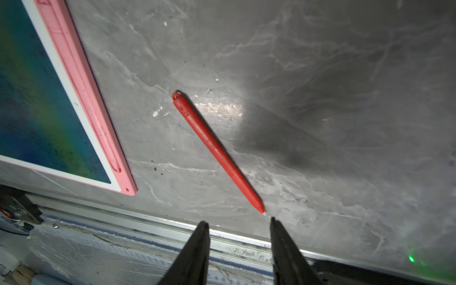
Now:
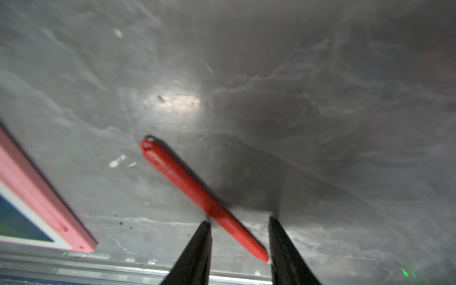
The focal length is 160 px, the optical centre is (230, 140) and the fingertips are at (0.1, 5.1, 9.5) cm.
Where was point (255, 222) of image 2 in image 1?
[250, 169]
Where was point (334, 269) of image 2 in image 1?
[325, 229]
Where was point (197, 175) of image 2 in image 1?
[207, 122]
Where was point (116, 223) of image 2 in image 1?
[152, 169]
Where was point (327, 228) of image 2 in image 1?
[309, 177]
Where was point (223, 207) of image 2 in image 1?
[226, 153]
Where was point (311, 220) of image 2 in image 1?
[294, 168]
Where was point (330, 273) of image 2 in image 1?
[322, 235]
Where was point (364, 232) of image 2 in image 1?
[341, 182]
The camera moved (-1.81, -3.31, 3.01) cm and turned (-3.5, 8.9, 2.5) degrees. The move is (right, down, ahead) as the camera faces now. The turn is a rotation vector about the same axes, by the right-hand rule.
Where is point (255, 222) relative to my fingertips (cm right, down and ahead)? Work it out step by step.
Match in image 1: (250, 169)
Lens distortion: small
With the camera's turn undone = (250, 169) rotated by (3.5, -8.9, -2.5) degrees = (226, 158)
Parallax in y = 158 - 222 = -64 px
Pixels from centre = 158 - 140 = 18 px
Depth = (focal length · move down - pixels from centre · move ahead) / parallax = (160 · (-3.31) - 18 · 3.01) / (-64) = (-529.6 - 54.18) / (-64) = -583.78 / (-64) = 9.1 cm
Right of the camera ≈ 1.4 cm
Down from the camera ≈ 4.3 cm
Offset = (right, down, depth) - fingertips = (1.4, 4.3, 9.1) - (0.1, 5.1, 9.5) = (1.3, -0.8, -0.4) cm
Between the fingers? yes
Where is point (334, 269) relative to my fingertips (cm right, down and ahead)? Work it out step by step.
Match in image 1: (325, 229)
Lens distortion: small
With the camera's turn undone = (325, 229) rotated by (3.5, -8.9, -2.5) degrees = (295, 207)
Parallax in y = 207 - 269 = -62 px
Pixels from centre = 207 - 140 = 67 px
Depth = (focal length · move down - pixels from centre · move ahead) / parallax = (160 · (-3.31) - 67 · 3.01) / (-62) = (-529.6 - 201.67) / (-62) = -731.27 / (-62) = 11.8 cm
Right of the camera ≈ 7.7 cm
Down from the camera ≈ 8.9 cm
Offset = (right, down, depth) - fingertips = (7.7, 8.9, 11.8) - (0.1, 5.1, 9.5) = (7.6, 3.8, 2.3) cm
Between the fingers? no
